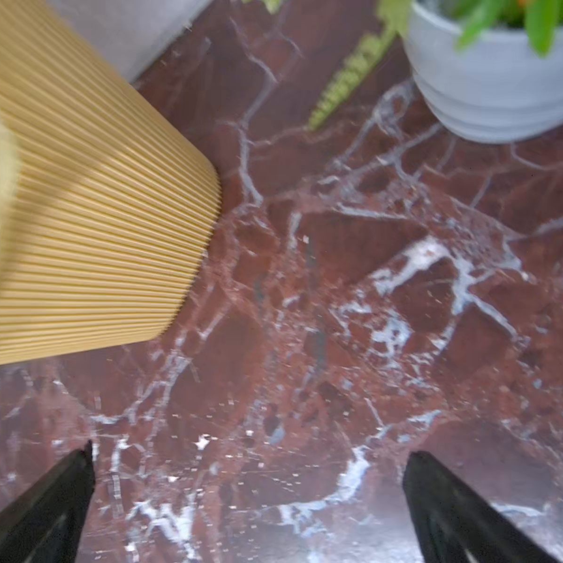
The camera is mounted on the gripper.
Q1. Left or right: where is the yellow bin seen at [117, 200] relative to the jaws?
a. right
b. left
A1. b

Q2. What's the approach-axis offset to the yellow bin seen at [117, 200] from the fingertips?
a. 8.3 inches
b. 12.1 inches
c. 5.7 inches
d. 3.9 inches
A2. c

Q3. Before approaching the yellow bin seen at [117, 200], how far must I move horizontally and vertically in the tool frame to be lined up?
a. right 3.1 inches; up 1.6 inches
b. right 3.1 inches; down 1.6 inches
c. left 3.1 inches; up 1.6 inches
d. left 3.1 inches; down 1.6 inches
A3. c

